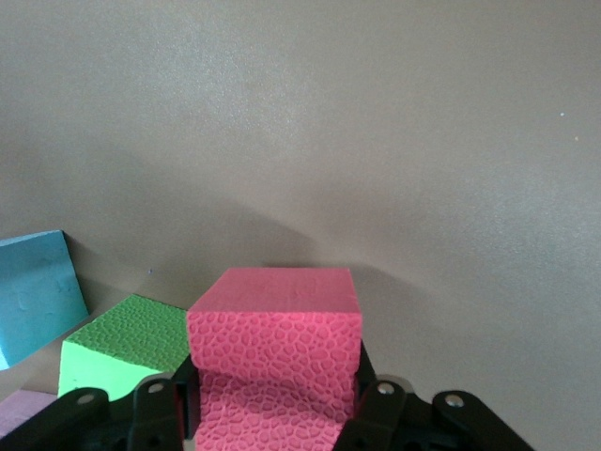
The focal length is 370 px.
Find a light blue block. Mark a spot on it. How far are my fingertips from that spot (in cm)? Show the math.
Where the fingertips would meet: at (280, 367), depth ≈ 16.4 cm
Light blue block: at (42, 304), depth ≈ 20.4 cm
Forward = object depth - fingertip depth = 20.4 - 16.4 = 4.0 cm
Right of the fingertips ≈ -13.7 cm
Down from the fingertips ≈ -2.0 cm
Straight-line distance = √(forward² + right² + down²) = √(4.0² + (-13.7)² + (-2.0)²) = 14.4 cm
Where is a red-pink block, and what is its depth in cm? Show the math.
Pixel: (274, 333)
Edges: (192, 358), (358, 358)
Span in the image = 358 - 192 = 166 px
Actual span ≈ 5.9 cm
Depth = focal length · actual span / span in the image = 370 · 5.9 / 166 = 13.2 cm
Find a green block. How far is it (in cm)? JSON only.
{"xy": [134, 342], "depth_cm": 18.8}
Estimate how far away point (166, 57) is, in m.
0.196
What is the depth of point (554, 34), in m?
0.175
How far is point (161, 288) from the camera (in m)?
0.227
